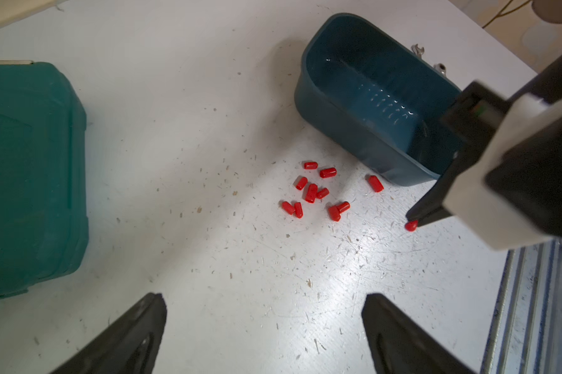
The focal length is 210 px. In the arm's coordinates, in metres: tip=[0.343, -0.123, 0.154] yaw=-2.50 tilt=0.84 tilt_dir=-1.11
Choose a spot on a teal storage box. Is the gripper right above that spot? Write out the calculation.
Teal storage box: at (25, 217)
Where the gripper would land: (239, 281)
Gap right in the image ≈ -0.169 m
Gap up in the image ≈ 0.048 m
Image right, in the arm's axes = (cos(yaw), sin(yaw)) = (cos(-2.50), sin(-2.50)) = (-0.801, -0.598)
Image up, in the arm's axes = (-sin(yaw), cos(yaw)) = (0.598, -0.801)
Move = gap right · image right + gap up · image up = -0.169 · (-0.801, -0.598) + 0.048 · (0.598, -0.801) = (0.164, 0.063) m
Target = tip + move = (0.343, -0.123) + (0.164, 0.063) = (0.507, -0.060) m
Length of the move = √(0.164² + 0.063²) = 0.176 m
Lined up (within 0.02 m)? 0.176 ≥ 0.02, so no
